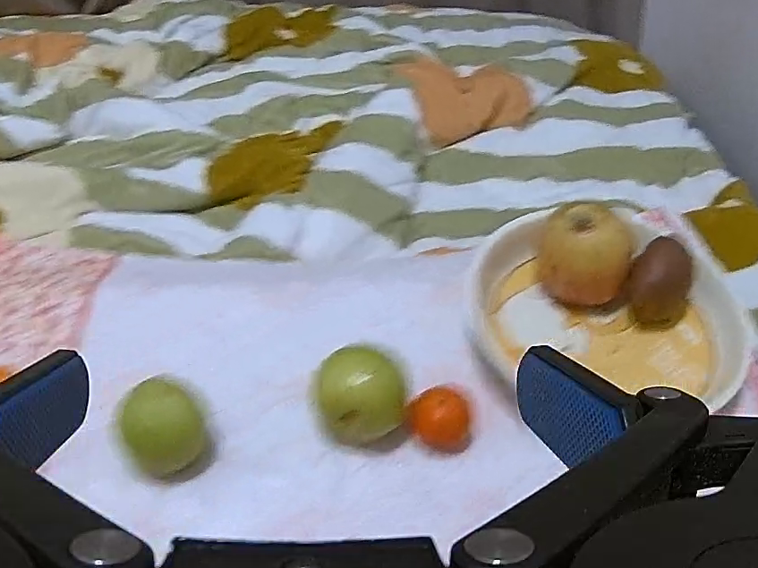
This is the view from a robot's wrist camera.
Operator: What gripper opening do I need for the apple @ column 359, row 389?
Robot: 2.0 inches or so.
Operator: Please tell me the depth of the apple @ column 359, row 389 as seen from the camera.
Robot: Roughly 13.6 inches from the viewpoint.
